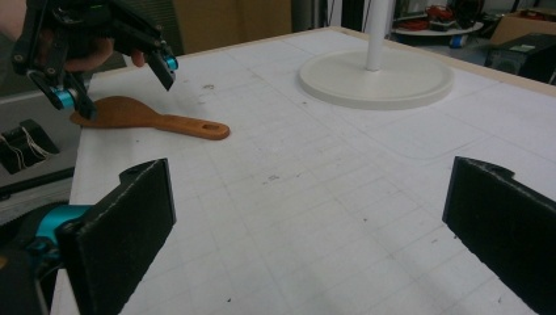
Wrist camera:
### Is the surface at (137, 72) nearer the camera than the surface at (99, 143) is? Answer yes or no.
No.

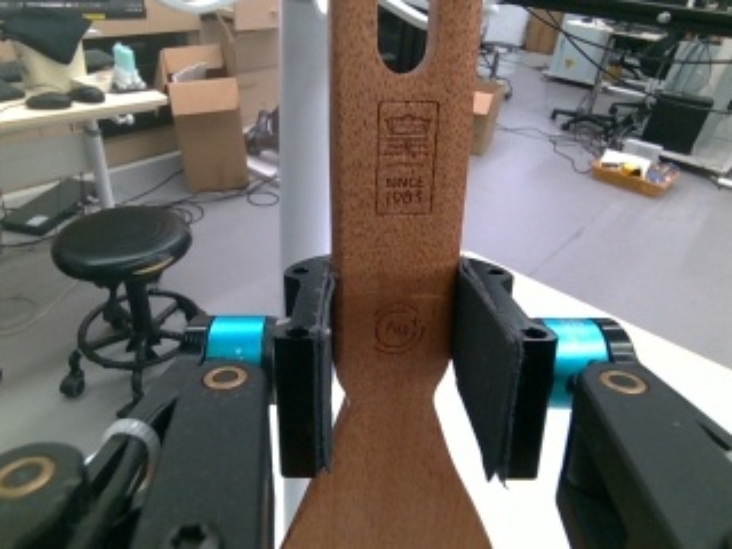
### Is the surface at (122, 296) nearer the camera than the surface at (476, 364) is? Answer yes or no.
No.

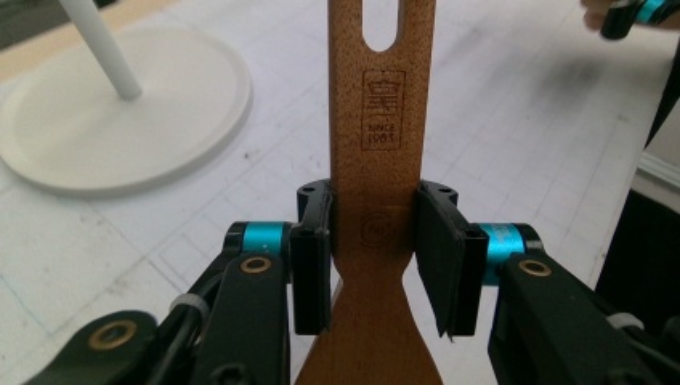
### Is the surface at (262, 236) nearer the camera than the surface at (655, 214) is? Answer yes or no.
Yes.

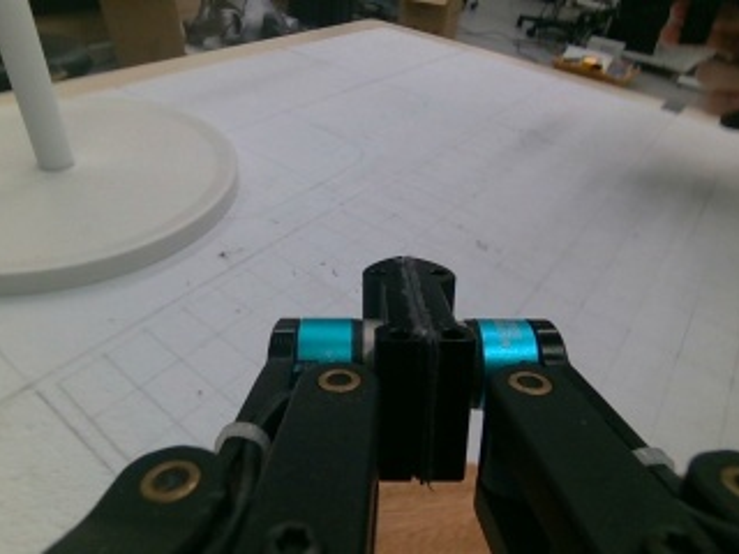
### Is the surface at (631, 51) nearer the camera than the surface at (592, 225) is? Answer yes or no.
No.

